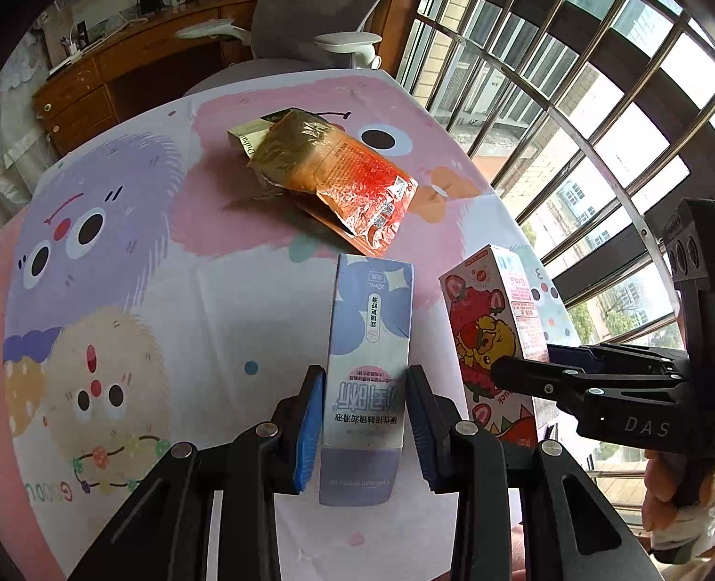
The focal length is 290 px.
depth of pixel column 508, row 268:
17 centimeters.
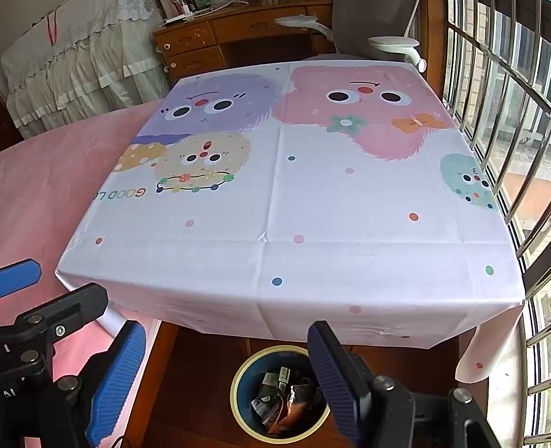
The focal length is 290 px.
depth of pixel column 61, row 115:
170 centimeters.
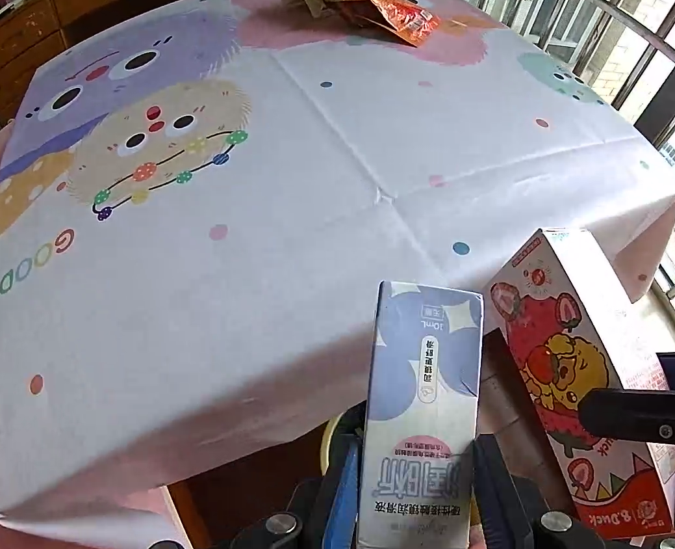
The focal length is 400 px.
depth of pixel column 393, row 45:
38 centimeters.
